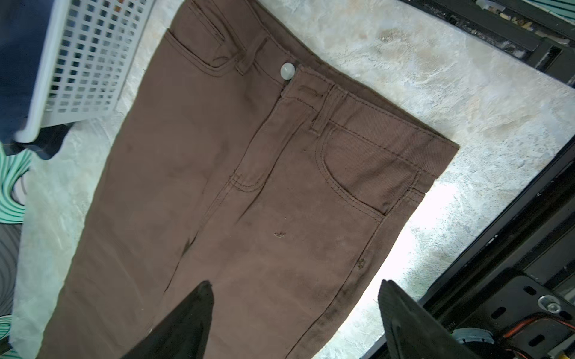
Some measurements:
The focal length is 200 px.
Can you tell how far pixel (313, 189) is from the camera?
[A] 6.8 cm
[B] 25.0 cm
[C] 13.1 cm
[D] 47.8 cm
B
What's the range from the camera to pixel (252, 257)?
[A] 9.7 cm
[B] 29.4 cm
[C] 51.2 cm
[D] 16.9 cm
B
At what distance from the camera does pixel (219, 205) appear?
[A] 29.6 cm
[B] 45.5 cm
A
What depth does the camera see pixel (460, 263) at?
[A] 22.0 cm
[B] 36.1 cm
A
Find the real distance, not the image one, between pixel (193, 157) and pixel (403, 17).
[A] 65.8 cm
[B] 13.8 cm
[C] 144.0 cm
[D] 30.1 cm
D
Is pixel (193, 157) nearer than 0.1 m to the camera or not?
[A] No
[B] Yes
A
